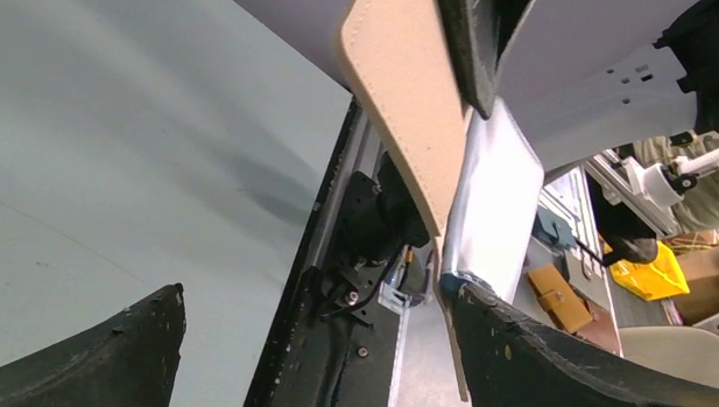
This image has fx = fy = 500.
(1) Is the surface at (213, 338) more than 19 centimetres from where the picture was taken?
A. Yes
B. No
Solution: A.
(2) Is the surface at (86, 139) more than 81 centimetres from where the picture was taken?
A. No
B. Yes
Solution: A.
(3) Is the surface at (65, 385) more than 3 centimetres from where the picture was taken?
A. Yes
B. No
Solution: A.
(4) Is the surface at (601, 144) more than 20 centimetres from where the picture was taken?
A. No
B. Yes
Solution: B.
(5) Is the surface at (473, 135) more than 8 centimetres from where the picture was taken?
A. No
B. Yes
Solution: B.
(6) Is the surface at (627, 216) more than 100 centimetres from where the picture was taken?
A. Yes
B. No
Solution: A.
